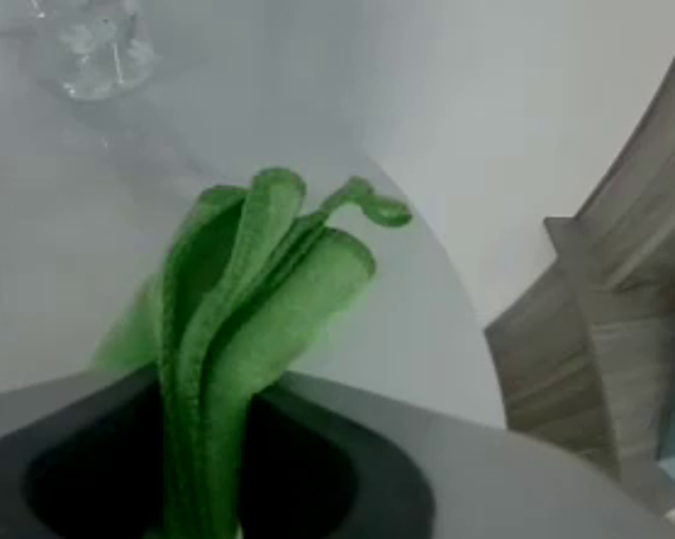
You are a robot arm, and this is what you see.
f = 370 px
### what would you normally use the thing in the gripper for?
wiping and cleaning surfaces

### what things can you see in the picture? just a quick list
green cloth, dark gripper fingers, clear glass object, white round-edged table, wood-look surfaces

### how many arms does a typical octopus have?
an octopus has eight arms.

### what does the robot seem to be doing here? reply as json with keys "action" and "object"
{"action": "holding up or moving", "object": "green cloth"}

### Depth check: which is nearer the camera, the point at (13, 201) or the green cloth at (222, 325)? Reply in plain English.
The green cloth at (222, 325), I think.

